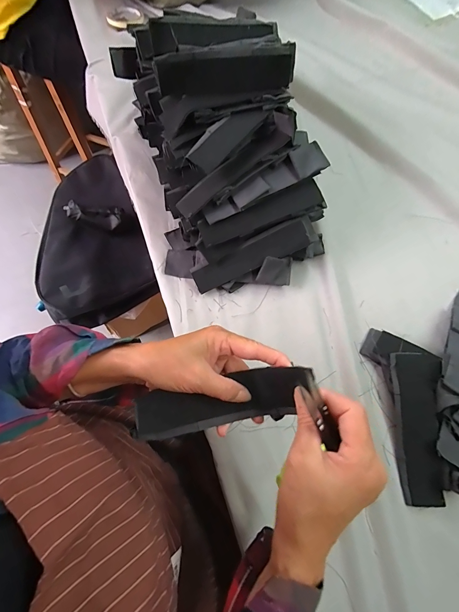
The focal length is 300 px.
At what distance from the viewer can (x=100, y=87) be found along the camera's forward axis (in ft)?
2.21

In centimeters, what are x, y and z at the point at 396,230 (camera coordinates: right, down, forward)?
(30.2, -13.6, 54.7)

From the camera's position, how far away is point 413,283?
0.50m

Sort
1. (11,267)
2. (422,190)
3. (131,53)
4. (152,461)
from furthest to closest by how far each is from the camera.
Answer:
(11,267), (422,190), (131,53), (152,461)

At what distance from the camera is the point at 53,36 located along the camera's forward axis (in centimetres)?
88.3

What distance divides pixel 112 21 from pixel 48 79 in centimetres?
33.9

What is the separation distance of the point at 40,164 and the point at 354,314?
1.71 m

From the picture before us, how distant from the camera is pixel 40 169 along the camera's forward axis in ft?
4.78

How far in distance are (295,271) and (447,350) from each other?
23.9 centimetres

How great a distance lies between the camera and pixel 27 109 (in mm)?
1170

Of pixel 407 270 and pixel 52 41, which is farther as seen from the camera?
pixel 52 41

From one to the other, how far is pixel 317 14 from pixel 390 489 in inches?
41.59

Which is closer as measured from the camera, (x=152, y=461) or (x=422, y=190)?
(x=152, y=461)

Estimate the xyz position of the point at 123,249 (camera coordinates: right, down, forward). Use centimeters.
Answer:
(-30.3, -16.2, 86.6)

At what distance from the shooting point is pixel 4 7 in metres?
0.80

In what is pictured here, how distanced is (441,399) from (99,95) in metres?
0.84

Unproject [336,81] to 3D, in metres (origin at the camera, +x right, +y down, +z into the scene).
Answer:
(0.240, -0.505, 0.678)

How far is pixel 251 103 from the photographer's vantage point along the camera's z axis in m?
0.43

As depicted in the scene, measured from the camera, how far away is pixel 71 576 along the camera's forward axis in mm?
178

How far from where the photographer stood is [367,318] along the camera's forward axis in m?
0.47

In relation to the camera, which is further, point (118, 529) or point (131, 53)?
point (131, 53)

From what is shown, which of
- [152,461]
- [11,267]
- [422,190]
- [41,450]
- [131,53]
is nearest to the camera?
[41,450]

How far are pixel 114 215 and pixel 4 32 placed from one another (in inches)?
22.89
